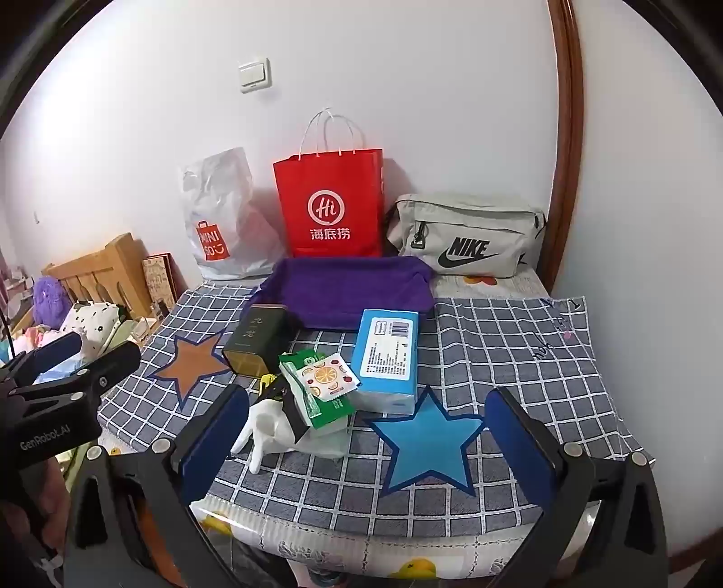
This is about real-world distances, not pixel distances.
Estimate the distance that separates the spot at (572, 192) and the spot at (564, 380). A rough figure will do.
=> 20 inches
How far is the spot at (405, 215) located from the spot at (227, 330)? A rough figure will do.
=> 18 inches
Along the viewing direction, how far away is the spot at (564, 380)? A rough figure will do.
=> 14 inches
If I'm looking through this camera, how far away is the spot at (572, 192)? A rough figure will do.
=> 21 inches
